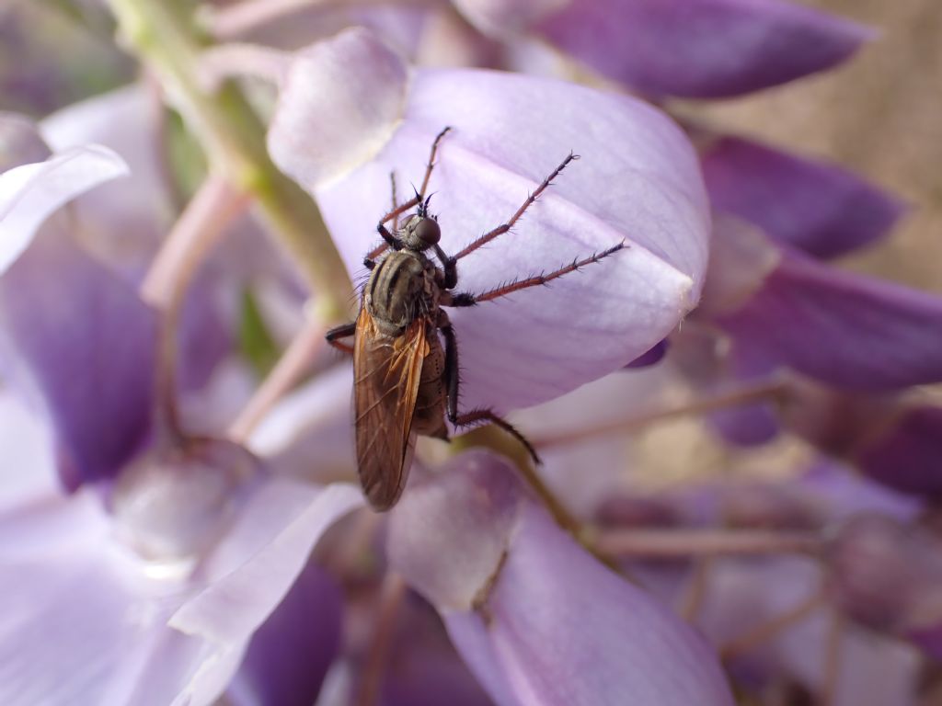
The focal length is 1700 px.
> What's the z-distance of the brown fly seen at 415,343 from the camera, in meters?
I'd estimate 0.071 meters.
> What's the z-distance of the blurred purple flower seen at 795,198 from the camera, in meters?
I'd estimate 0.075 meters.
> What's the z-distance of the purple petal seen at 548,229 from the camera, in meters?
I'd estimate 0.057 meters.
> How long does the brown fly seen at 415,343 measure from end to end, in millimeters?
Best guess, 15 millimeters.
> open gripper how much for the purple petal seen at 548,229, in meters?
It measures about 0.012 meters.
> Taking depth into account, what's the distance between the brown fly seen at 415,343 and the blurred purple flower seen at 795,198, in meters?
0.018 meters
